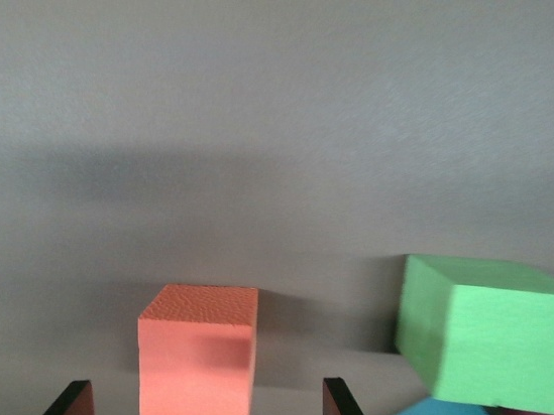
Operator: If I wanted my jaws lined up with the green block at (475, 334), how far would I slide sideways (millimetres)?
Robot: right 122 millimetres
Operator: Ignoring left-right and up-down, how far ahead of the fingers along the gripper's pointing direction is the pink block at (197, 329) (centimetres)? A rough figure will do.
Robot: roughly 2 centimetres
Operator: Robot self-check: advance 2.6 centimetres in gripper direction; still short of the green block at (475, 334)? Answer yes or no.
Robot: no
